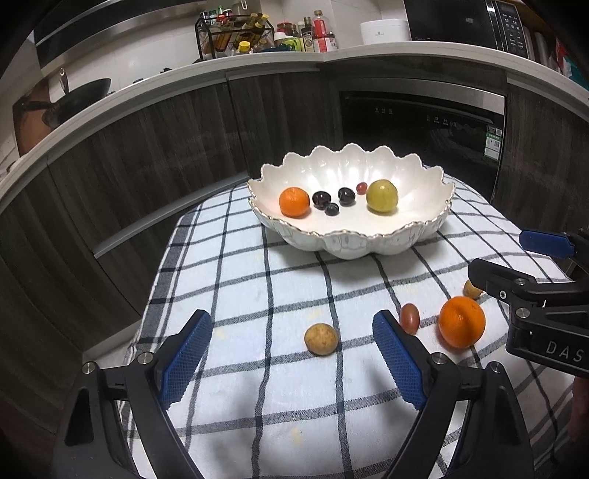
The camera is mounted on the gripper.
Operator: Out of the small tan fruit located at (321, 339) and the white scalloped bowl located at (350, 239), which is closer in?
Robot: the small tan fruit
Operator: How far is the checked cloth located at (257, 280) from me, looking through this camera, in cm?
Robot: ~25.1 cm
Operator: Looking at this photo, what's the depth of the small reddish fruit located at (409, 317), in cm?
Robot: ~16.9 cm
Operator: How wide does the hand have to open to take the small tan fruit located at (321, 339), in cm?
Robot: ~2.8 cm
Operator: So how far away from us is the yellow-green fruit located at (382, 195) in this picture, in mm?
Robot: ~288 mm
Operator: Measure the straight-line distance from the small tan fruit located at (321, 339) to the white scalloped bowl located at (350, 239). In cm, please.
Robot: ~8.6 cm
